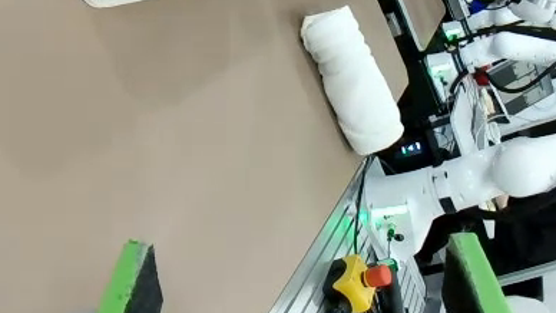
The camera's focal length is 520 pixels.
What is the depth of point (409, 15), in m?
1.97
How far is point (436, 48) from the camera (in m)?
2.13
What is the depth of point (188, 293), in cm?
38.3
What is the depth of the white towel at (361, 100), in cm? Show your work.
True size ≈ 20.7 cm
Edge pixels: (323, 14), (383, 149)
Size in the image = √((383 − 323)² + (149 − 14)²) = 148 px
Depth = focal length × true size / size in the image = 520 × 20.7 / 148 = 72.7 cm
